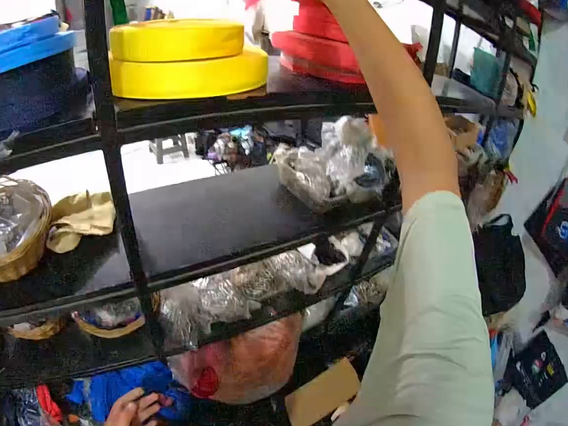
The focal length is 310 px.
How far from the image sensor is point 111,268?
0.433 m

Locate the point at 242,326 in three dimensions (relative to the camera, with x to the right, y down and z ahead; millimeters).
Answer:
(-94, 277, 712)

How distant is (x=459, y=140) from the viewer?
0.957 metres

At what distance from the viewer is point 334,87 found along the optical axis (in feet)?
1.542

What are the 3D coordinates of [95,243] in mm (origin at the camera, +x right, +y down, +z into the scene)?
(-316, 52, 447)

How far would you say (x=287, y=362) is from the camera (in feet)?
2.737

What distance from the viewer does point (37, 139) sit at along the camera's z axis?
225 millimetres

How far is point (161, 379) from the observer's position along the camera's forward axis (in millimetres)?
616

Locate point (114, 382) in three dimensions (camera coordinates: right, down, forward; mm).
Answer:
(-379, 411, 565)

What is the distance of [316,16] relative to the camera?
43.7cm

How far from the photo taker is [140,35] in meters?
0.277

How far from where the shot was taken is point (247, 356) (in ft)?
2.416
